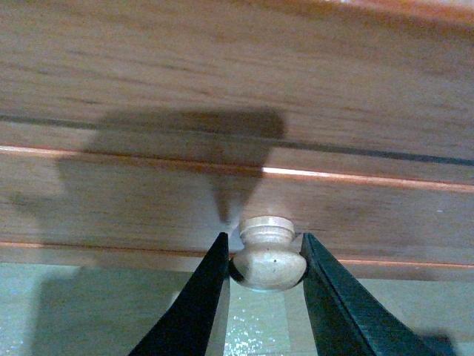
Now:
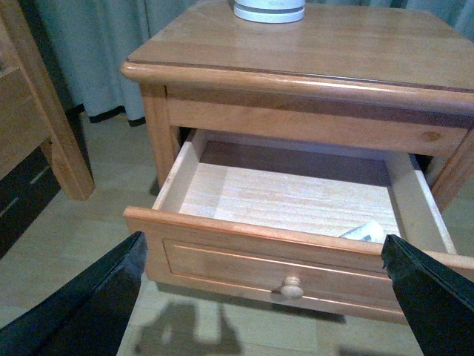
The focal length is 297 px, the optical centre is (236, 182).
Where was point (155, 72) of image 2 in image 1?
out of view
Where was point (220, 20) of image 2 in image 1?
out of view
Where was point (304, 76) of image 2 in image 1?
out of view
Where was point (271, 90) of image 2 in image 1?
out of view
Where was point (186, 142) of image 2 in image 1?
out of view
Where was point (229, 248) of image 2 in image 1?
out of view
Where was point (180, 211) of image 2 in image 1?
out of view
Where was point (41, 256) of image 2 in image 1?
out of view
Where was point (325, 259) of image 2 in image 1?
out of view
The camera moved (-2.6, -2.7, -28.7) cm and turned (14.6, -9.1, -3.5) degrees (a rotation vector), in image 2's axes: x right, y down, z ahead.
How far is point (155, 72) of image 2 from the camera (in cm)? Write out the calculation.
In image 1: out of view, so can't triangulate
Estimated depth ≈ 36.8 cm
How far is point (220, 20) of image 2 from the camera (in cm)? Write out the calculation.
In image 1: out of view, so can't triangulate
Estimated depth ≈ 54.2 cm
